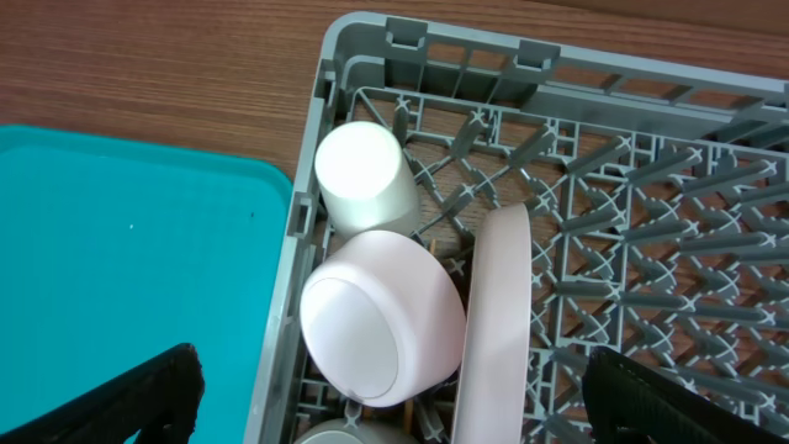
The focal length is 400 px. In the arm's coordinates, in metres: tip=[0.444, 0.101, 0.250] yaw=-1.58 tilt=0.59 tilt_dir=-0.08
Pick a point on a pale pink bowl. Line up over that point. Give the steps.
Pale pink bowl: at (381, 315)
Spot straight below the gripper: (381, 317)
Offset right in the picture: about 0.000 m
Offset up in the picture: about 0.001 m
Picture right, in the arm's axes = (cos(yaw), sin(yaw)) = (cos(-1.58), sin(-1.58)) = (-0.009, -1.000)
Picture up, in the arm's axes = (-sin(yaw), cos(yaw)) = (1.000, -0.009)
Move = offset right * picture right + offset up * picture up = 0.000 * (-0.009, -1.000) + 0.001 * (1.000, -0.009) = (0.001, 0.000) m
New position = tip + move = (0.444, 0.101) + (0.001, 0.000) = (0.445, 0.101) m
Distance to move = sqrt(0.001^2 + 0.000^2) = 0.001 m
Lined up before the move (within 0.02 m)? 0.001 < 0.02, so yes
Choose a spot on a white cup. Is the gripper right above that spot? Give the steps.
White cup: at (361, 176)
Spot straight below the gripper: (381, 317)
Offset right in the picture: about -0.013 m
Offset up in the picture: about 0.088 m
Picture right, in the arm's axes = (cos(yaw), sin(yaw)) = (cos(-1.58), sin(-1.58)) = (-0.009, -1.000)
Picture up, in the arm's axes = (-sin(yaw), cos(yaw)) = (1.000, -0.009)
Move = offset right * picture right + offset up * picture up = -0.013 * (-0.009, -1.000) + 0.088 * (1.000, -0.009) = (0.088, 0.012) m
New position = tip + move = (0.444, 0.101) + (0.088, 0.012) = (0.532, 0.113) m
Distance to move = sqrt(0.088^2 + 0.012^2) = 0.089 m
Lined up (within 0.02 m)? 0.089 >= 0.02, so no
